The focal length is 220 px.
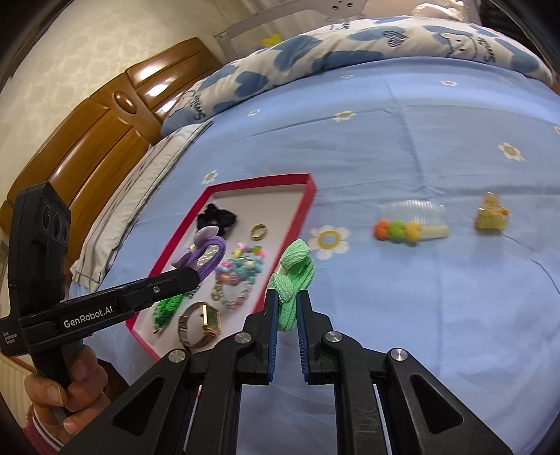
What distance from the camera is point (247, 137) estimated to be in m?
0.496

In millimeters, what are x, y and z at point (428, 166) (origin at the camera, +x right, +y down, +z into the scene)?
(188, -97, 224)

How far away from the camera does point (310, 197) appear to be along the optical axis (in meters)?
0.269

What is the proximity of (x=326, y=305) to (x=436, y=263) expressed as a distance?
11.2cm

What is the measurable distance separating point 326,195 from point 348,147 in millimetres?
107

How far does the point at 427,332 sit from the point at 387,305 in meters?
0.044

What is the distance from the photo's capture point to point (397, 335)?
14.5cm

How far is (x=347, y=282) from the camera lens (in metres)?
0.193

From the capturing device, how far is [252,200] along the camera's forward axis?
1.082 ft

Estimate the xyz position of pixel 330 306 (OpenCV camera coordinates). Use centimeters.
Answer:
(4.1, 5.9, 18.5)

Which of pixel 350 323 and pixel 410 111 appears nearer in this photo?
pixel 350 323

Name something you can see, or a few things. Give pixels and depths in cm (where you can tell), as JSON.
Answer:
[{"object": "green bow hair tie", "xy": [294, 269]}, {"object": "folded quilt", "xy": [350, 45]}, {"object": "small yellow clip", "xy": [490, 213]}, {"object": "wooden headboard", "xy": [98, 133]}, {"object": "tray", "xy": [308, 196], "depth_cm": 26.4}, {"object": "watch", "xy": [206, 322], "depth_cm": 20.1}]

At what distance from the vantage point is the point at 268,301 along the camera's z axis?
106 millimetres

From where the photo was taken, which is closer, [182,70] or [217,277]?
[217,277]

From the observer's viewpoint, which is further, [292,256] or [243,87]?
[243,87]

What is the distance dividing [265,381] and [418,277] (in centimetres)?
16.2

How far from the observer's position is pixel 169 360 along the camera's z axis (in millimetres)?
61

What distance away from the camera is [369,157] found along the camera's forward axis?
279 mm
